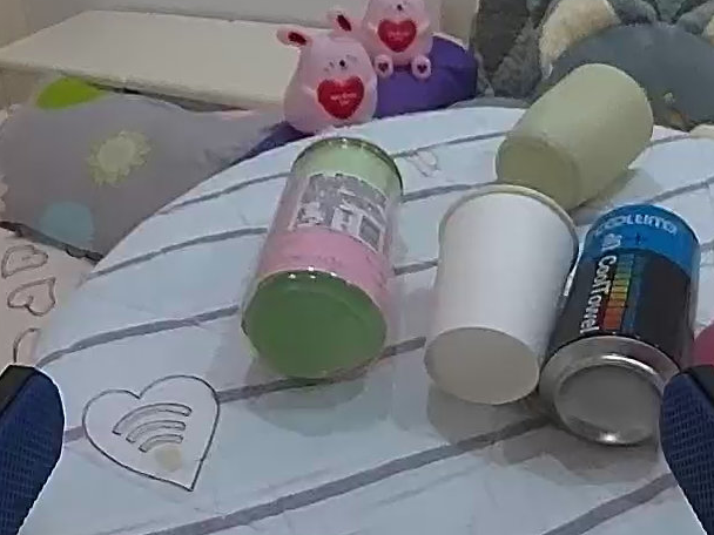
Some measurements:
Of left or right, which half of the picture lacks the white cup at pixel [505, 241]?
(A) right (B) left
B

If the white cup gets towed away from the middle of the image, which side goes last, left or right?
(A) right (B) left
B

